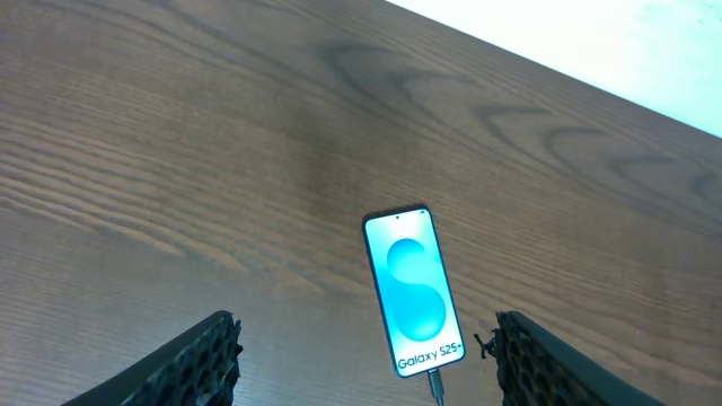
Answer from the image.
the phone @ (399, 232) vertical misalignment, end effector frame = 11.9 centimetres down
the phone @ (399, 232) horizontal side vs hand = right
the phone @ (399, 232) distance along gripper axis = 25.2 centimetres
